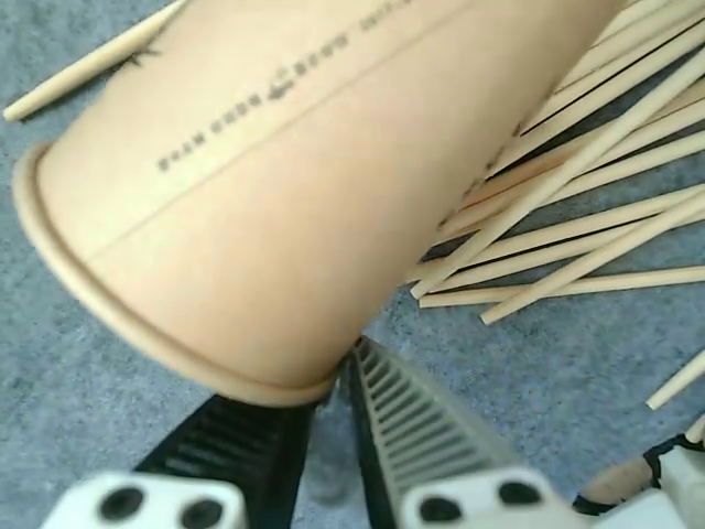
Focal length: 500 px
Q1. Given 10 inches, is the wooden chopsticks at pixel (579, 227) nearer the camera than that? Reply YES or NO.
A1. YES

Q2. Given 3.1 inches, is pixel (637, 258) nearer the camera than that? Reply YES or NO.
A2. NO

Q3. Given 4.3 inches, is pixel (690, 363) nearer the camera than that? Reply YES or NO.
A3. NO

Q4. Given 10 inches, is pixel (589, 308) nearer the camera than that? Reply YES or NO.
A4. YES

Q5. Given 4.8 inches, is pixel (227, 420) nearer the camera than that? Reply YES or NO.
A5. YES

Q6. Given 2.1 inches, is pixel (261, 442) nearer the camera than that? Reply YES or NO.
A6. NO

